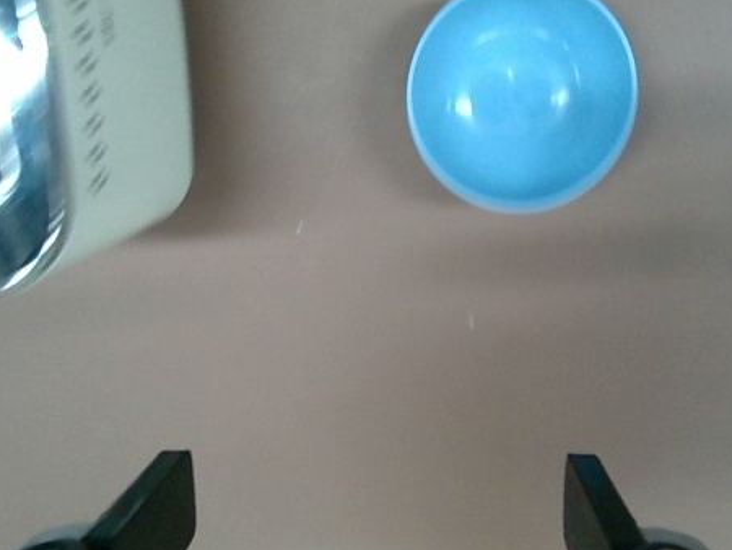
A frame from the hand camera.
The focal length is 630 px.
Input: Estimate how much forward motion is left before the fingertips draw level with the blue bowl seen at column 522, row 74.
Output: 25.6 centimeters
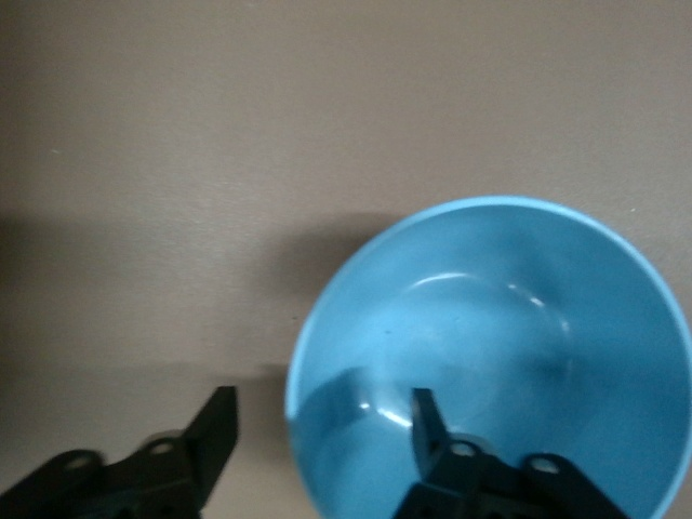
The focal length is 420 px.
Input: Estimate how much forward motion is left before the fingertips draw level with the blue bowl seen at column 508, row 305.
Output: 1.8 centimeters
